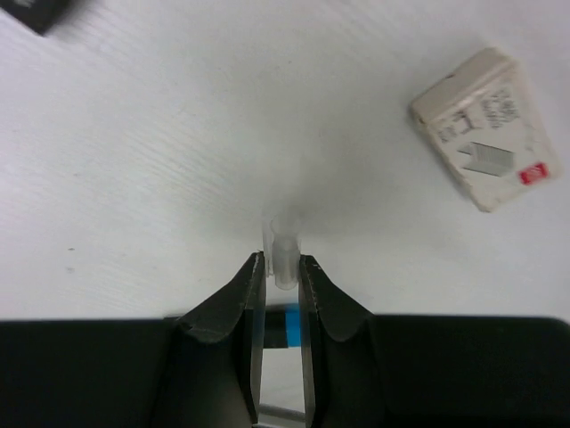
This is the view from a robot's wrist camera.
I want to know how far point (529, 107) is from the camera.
10.7 centimetres
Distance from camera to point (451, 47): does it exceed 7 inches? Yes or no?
no
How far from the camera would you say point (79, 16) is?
9.8 centimetres
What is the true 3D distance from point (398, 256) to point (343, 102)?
9.1 centimetres
